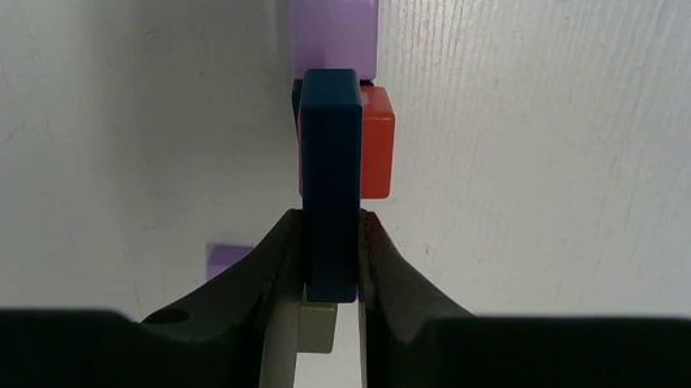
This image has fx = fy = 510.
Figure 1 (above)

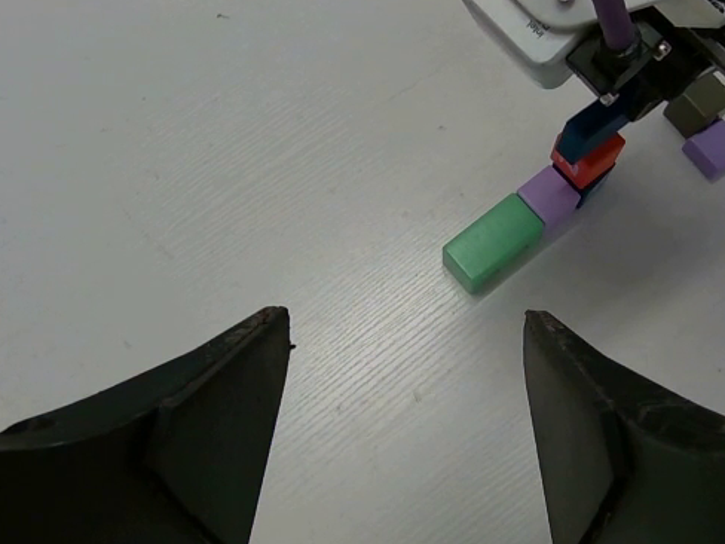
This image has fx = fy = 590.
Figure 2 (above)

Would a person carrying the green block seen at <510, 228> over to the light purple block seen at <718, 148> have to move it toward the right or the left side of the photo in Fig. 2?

right

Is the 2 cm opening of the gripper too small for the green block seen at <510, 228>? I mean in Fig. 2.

yep

